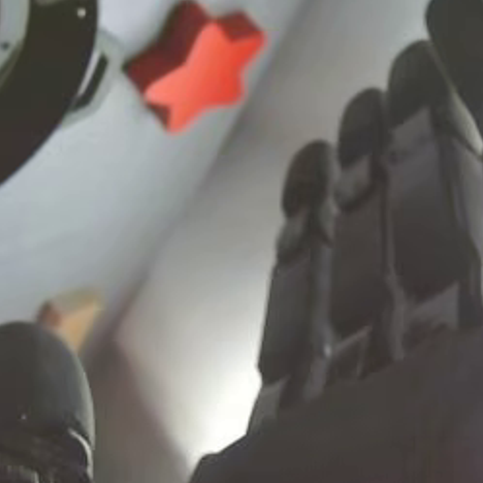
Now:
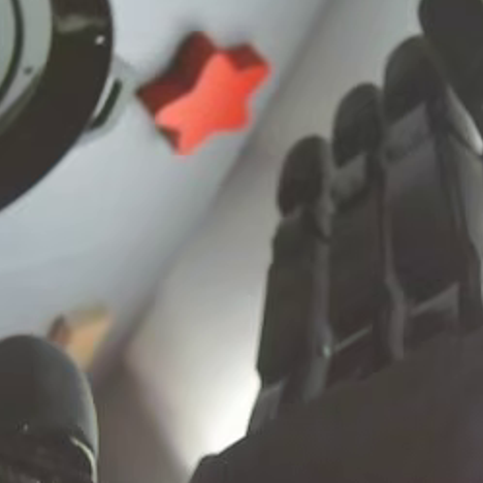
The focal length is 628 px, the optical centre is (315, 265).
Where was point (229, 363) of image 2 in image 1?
[224, 346]
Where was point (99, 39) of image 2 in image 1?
[81, 12]
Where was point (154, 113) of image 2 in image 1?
[143, 89]
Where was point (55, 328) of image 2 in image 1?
[43, 313]
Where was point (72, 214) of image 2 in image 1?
[59, 197]
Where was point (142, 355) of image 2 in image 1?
[133, 339]
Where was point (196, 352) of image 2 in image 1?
[192, 334]
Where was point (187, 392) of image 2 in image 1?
[183, 375]
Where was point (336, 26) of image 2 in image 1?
out of view
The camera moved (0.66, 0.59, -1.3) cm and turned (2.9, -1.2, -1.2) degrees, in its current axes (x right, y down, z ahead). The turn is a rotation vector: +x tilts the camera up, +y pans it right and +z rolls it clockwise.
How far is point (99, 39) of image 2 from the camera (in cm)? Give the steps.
Same point in image 1: (81, 12)
Lens distortion: small
Corrected for the turn = (81, 12) rotated by (-2.9, 1.2, 1.2) degrees = (105, 45)
Shift in x = 105 - 99 = 6 px, too small to triangulate
Estimated depth: about 20.3 cm
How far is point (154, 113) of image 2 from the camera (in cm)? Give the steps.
Same point in image 1: (143, 89)
Lens distortion: small
Corrected for the turn = (143, 89) rotated by (-2.9, 1.2, 1.2) degrees = (162, 120)
Shift in x = 162 - 154 = 8 px, too small to triangulate
Estimated depth: about 25.4 cm
